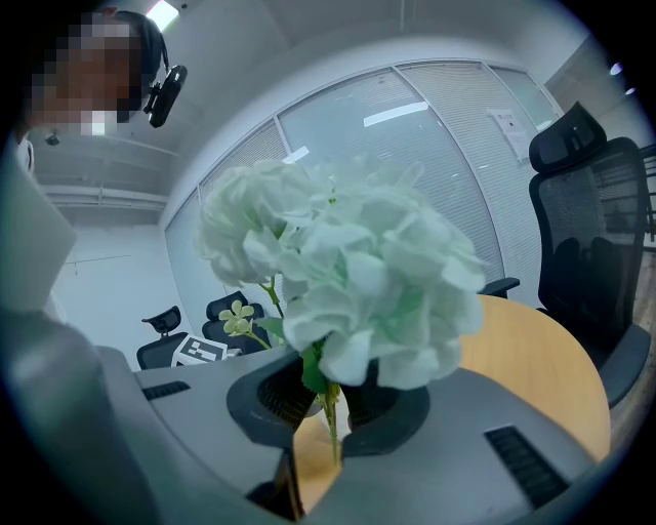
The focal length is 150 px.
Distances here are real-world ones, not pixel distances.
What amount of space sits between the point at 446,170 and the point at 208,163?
2.078 meters

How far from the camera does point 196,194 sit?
1280mm

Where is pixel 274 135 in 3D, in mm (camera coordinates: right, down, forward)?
(-451, -1007, 996)

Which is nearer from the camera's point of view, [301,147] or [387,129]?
[387,129]

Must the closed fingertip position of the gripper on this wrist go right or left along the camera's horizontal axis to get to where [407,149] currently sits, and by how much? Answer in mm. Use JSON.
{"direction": "right", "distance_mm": 485}

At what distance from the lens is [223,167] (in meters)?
1.154

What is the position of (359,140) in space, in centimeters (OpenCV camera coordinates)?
(18.6, -78.7, 85.1)

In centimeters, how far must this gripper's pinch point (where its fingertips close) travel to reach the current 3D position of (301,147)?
123.2

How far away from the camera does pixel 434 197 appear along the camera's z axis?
77.8 centimetres

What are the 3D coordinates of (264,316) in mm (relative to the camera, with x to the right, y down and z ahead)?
(-532, 443, 1163)

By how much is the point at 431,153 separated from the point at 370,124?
0.437 metres

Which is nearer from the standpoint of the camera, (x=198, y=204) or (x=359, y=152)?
(x=359, y=152)

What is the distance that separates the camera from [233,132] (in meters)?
1.091

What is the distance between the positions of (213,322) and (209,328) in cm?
5.8

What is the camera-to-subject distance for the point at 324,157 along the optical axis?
920mm

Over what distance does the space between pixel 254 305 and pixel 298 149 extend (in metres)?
1.223

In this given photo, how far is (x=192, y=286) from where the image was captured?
141.5 cm

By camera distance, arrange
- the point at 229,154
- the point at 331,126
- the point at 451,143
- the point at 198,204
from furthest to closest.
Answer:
the point at 198,204 → the point at 229,154 → the point at 331,126 → the point at 451,143

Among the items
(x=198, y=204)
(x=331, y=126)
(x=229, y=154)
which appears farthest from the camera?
(x=198, y=204)

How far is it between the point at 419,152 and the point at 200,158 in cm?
211.8

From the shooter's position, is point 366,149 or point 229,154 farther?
point 229,154

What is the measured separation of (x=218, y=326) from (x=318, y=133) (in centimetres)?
159.2

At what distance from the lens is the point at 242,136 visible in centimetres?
104.9

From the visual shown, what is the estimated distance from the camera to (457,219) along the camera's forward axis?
754 millimetres

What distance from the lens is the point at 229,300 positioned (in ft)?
3.545

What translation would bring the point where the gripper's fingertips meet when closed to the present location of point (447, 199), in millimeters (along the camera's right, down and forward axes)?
(702, -425, 651)
